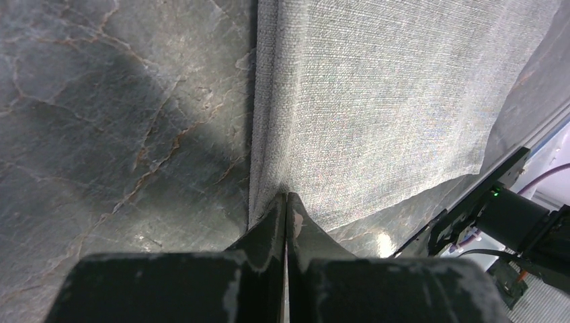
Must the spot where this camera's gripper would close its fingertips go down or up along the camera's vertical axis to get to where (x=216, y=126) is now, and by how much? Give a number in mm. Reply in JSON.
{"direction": "up", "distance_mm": 32}

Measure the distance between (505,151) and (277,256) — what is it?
0.397 meters

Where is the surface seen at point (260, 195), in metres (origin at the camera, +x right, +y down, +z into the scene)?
(-0.014, 0.015, 0.136)

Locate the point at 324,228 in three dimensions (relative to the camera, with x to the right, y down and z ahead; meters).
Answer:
(0.022, 0.041, 0.181)

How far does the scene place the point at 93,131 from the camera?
0.088 metres

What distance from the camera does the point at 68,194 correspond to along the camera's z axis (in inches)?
3.62

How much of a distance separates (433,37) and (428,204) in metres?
0.181

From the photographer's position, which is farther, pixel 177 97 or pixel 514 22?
pixel 514 22

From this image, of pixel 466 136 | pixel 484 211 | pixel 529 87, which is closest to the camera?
pixel 466 136

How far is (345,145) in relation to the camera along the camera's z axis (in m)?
0.156

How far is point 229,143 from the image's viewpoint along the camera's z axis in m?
0.119

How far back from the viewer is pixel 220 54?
0.324 ft

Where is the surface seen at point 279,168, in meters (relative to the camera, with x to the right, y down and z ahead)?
(-0.005, 0.003, 0.132)

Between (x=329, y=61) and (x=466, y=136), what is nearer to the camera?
(x=329, y=61)

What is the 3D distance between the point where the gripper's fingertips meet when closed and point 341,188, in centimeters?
3.9

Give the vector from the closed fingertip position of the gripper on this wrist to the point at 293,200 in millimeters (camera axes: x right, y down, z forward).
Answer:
(4, -2, -22)

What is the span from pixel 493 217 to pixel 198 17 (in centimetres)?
39.3

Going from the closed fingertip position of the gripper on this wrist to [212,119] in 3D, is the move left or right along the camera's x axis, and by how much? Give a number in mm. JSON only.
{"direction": "left", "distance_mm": 27}

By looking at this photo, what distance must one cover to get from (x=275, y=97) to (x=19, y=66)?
7.5 cm

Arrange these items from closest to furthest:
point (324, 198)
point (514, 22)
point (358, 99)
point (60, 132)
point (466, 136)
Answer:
point (60, 132), point (358, 99), point (324, 198), point (514, 22), point (466, 136)

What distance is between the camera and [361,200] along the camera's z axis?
19.0 centimetres

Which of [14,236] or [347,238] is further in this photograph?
[347,238]

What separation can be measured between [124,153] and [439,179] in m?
0.239

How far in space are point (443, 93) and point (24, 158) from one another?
21.0cm

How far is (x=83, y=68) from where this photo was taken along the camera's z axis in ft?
0.259

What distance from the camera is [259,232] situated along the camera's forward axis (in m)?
0.092

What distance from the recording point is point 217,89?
0.104 meters
